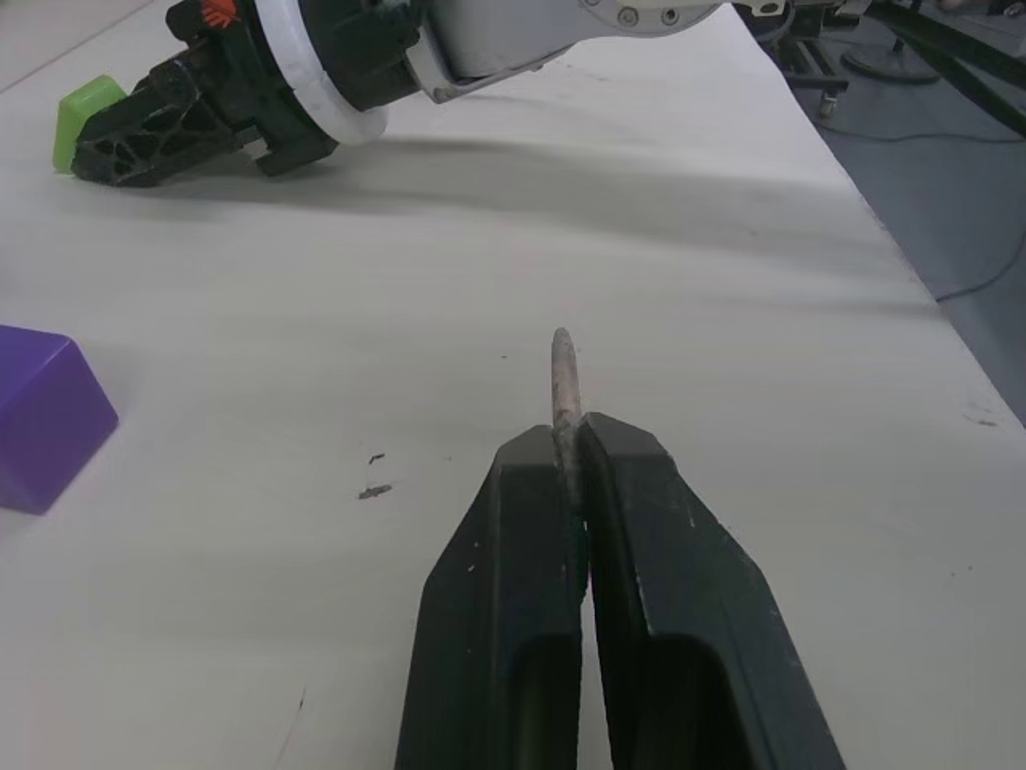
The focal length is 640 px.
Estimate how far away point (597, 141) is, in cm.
28.2
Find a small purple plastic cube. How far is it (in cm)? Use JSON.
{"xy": [58, 416], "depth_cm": 13.9}
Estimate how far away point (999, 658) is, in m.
0.121
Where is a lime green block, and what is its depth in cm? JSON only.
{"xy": [101, 92], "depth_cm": 23.2}
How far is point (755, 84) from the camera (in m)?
0.338
